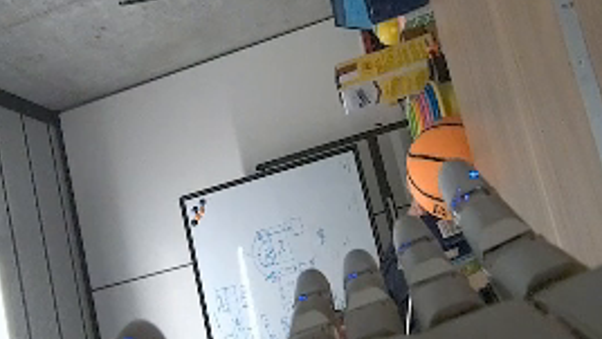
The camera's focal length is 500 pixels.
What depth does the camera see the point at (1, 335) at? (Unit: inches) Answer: About 61.7 in
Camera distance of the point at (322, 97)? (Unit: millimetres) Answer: About 2373 mm
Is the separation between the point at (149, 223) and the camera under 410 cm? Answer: Yes
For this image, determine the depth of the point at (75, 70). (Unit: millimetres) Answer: About 2203 mm
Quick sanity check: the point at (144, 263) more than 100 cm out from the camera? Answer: Yes
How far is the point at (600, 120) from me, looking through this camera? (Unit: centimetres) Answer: About 25.3 cm
